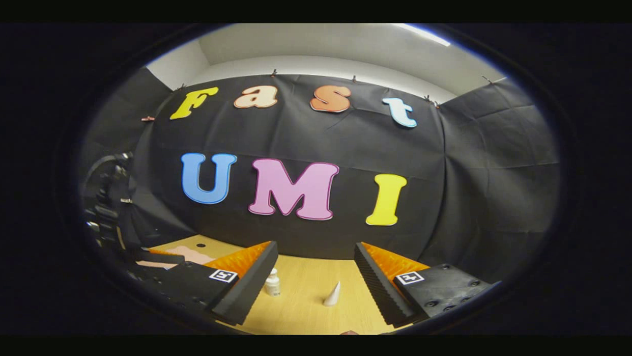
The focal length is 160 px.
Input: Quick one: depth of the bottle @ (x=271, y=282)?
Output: 13.9 in.
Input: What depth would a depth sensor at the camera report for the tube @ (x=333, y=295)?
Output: 12.9 in.
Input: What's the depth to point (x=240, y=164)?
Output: 26.1 in.
